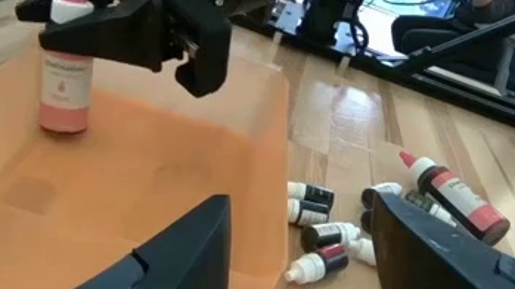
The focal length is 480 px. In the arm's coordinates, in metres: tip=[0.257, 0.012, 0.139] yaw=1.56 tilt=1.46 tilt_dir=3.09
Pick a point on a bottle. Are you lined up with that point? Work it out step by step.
Bottle: pixel (64, 78)
Going straight down, the gripper lands: below the picture
Offset right in the picture ≈ -0.124 m
Offset up in the picture ≈ 0.223 m
Picture right, in the arm's axes = (cos(yaw), sin(yaw)) = (cos(1.56), sin(1.56)) = (0.011, 1.000)
Picture up, in the arm's axes = (-sin(yaw), cos(yaw)) = (-1.000, 0.011)
Move = offset right * picture right + offset up * picture up = -0.124 * (0.011, 1.000) + 0.223 * (-1.000, 0.011) = (-0.224, -0.122) m
Goal = tip + move = (0.257, 0.012) + (-0.224, -0.122) = (0.033, -0.110) m
Distance to move = sqrt((-0.224)^2 + (-0.122)^2) = 0.255 m
Lined up (within 0.02 m)? 0.255 >= 0.02, so no
